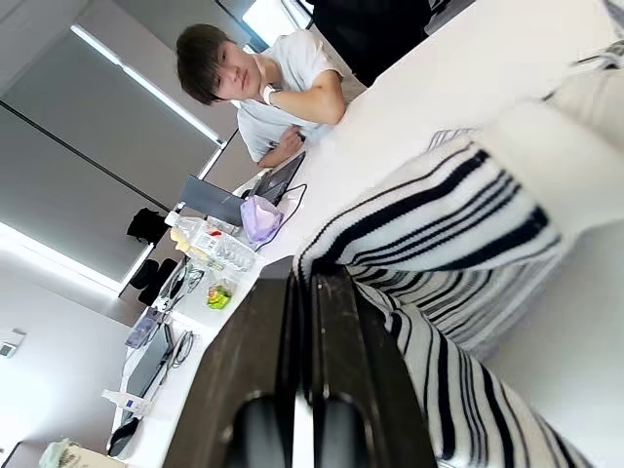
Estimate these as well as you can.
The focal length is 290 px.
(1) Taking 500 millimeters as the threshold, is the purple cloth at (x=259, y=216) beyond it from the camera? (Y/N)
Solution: Y
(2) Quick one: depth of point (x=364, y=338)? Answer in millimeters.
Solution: About 60 millimeters
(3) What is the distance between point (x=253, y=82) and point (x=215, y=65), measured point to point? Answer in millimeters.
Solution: About 112 millimeters
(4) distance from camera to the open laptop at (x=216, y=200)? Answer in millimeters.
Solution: About 899 millimeters
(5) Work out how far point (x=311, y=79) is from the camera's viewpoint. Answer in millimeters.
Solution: About 874 millimeters
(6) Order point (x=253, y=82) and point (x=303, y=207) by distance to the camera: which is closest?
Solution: Point (x=303, y=207)
